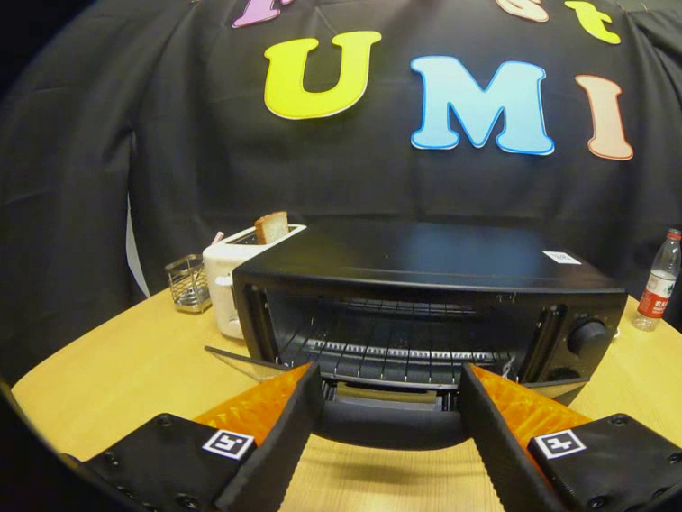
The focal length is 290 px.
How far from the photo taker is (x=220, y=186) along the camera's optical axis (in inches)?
30.54

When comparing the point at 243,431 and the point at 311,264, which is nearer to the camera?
the point at 243,431

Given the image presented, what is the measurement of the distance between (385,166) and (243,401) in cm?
65.6

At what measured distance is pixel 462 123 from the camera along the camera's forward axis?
1.948 feet

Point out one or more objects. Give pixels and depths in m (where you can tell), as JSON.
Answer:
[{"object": "plastic bottle", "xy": [659, 281]}, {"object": "control knob", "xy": [587, 337], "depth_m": 0.164}, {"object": "wooden table", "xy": [119, 371]}, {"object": "black toaster oven", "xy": [434, 268], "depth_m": 0.219}, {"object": "dark door handle", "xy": [389, 425]}, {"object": "small wire holder", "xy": [188, 283]}]

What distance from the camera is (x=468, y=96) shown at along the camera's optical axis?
22.49 inches

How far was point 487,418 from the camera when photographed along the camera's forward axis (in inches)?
3.40

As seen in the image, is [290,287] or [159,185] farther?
[159,185]

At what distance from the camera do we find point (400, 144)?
25.33 inches

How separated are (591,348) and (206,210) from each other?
2.991ft

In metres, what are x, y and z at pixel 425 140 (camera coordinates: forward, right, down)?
(0.626, 0.188, -0.315)

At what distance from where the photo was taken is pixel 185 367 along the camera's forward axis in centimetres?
34.4

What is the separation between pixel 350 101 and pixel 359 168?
0.20m

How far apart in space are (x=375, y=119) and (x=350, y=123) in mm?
60

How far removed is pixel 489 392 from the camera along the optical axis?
10.2 centimetres

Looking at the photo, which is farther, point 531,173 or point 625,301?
point 531,173

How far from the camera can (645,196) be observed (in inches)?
18.59

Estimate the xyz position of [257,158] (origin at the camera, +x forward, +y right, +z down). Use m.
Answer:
(0.733, -0.234, -0.294)
